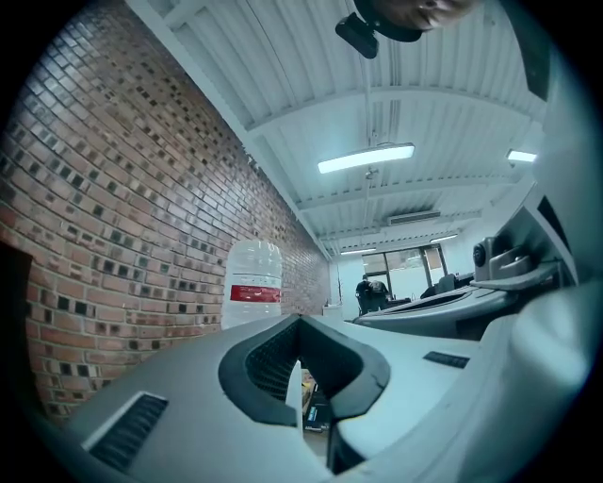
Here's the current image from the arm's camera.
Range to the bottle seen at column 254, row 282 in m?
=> approx. 0.48 m
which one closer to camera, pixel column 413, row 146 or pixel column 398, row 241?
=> pixel column 413, row 146
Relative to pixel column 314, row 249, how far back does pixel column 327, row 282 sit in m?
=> approx. 1.11 m
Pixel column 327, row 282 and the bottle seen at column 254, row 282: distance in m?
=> approx. 4.43 m
